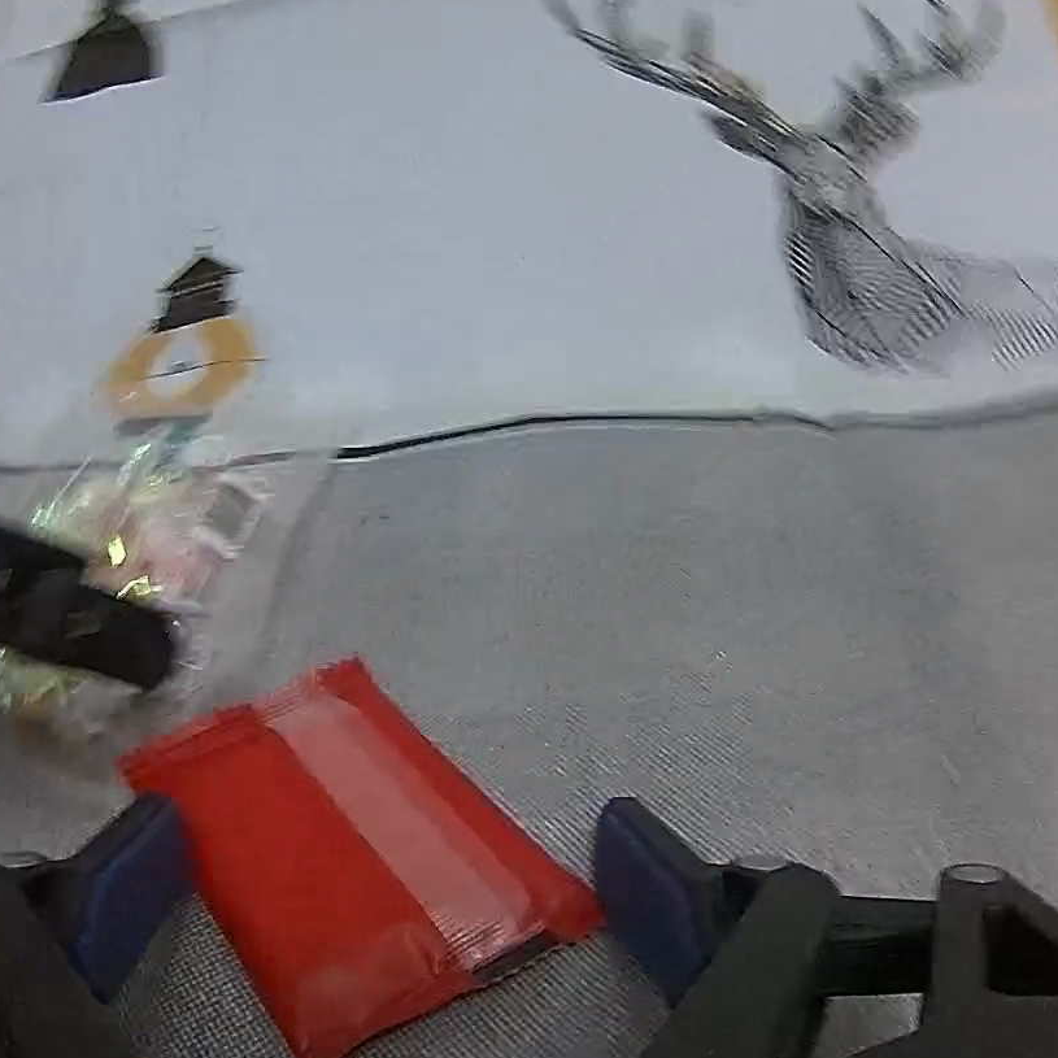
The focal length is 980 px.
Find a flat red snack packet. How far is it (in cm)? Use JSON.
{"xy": [368, 861], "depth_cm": 16.0}
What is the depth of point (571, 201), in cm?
31.8
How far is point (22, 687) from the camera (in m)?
0.21
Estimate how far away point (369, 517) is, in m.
0.25
